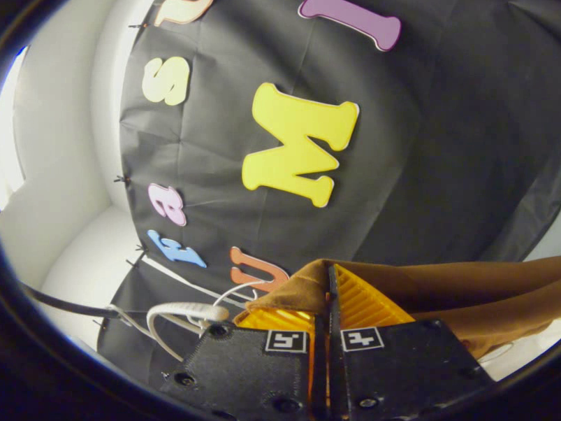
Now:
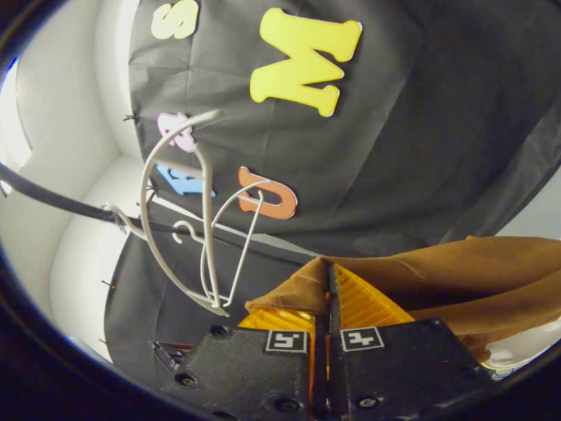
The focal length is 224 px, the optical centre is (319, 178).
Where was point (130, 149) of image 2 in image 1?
[122, 204]
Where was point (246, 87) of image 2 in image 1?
[238, 172]
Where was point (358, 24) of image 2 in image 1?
[355, 106]
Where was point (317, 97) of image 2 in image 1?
[311, 188]
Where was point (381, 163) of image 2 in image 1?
[375, 247]
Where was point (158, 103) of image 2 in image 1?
[148, 171]
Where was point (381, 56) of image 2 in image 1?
[378, 139]
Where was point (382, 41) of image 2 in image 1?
[379, 122]
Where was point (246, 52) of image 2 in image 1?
[239, 132]
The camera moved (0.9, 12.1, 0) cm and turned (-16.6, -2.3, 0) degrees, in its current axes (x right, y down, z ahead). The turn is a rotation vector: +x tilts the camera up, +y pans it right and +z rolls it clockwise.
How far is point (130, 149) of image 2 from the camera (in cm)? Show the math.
In image 1: (122, 204)
Lens distortion: too large to triangulate
Estimated depth ≈ 146.1 cm
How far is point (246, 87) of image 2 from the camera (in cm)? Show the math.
In image 1: (238, 172)
Lens distortion: too large to triangulate
Estimated depth ≈ 66.8 cm
